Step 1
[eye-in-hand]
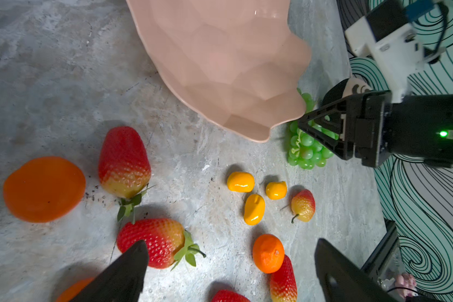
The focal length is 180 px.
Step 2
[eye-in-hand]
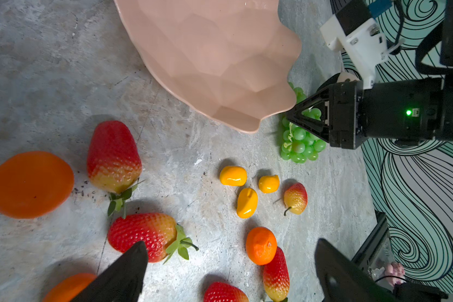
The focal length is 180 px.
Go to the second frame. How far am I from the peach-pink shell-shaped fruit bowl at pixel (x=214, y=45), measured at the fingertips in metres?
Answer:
0.245 meters
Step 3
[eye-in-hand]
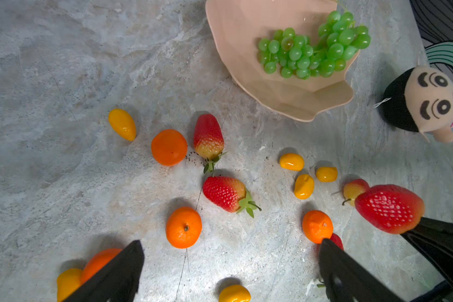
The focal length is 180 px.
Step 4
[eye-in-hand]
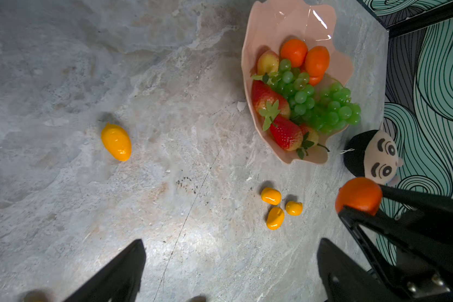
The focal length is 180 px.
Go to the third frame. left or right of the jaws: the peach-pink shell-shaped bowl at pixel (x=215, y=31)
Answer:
left
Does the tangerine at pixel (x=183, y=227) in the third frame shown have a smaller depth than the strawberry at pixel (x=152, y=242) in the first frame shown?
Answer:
nope
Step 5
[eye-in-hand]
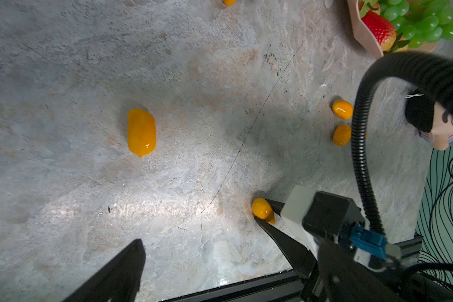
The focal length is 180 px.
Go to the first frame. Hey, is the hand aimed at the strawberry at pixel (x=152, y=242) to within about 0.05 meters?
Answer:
nope
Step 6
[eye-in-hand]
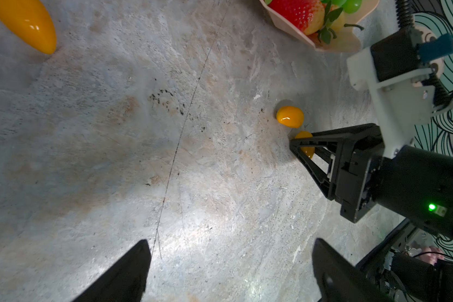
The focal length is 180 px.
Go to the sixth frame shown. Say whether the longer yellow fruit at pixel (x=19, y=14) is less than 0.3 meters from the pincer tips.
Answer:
yep
